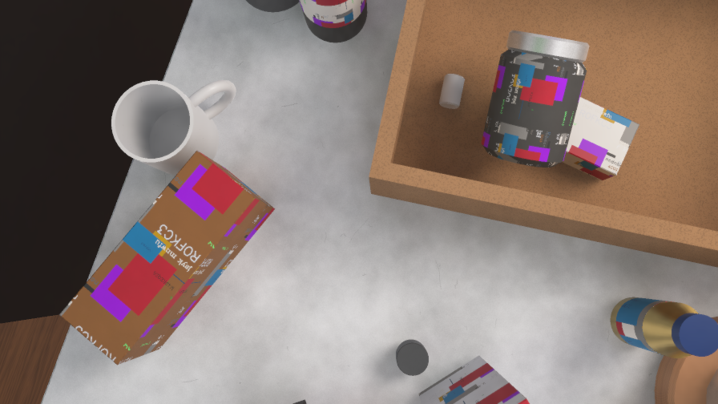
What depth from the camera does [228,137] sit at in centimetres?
63.2

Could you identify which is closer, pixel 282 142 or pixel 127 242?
pixel 127 242

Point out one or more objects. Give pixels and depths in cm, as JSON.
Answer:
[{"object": "box", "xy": [167, 260], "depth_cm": 52.1}, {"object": "cylinder", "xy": [412, 357], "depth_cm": 58.1}, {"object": "mug", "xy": [166, 123], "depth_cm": 63.1}]

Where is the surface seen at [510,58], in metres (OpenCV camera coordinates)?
(0.117, -0.110, 0.518)

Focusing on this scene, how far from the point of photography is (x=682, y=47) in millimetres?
624

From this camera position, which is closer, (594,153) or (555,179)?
(594,153)

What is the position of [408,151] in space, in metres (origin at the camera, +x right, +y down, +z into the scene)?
(0.046, -0.046, 0.623)

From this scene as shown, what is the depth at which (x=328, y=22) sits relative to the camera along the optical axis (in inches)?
22.98

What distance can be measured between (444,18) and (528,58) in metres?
0.150

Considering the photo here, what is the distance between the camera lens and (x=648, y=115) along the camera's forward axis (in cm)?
61.9

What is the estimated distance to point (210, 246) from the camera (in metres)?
0.521

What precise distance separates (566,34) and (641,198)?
167 mm

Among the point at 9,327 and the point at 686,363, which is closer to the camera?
the point at 686,363

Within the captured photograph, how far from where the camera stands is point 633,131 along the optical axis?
0.579m

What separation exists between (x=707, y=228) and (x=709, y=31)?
18.3cm

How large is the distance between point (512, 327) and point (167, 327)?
30.5cm

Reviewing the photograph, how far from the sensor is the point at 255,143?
0.631 m

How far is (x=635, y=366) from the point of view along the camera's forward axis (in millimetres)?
601
